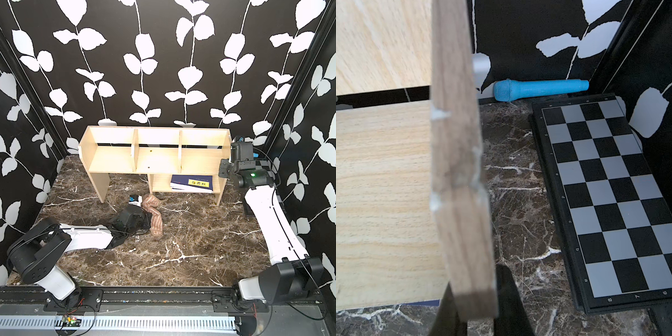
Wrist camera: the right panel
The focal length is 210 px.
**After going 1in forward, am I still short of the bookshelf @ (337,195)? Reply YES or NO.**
YES

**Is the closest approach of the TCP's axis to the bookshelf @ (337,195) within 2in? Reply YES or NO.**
NO

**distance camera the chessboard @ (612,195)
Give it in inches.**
14.0

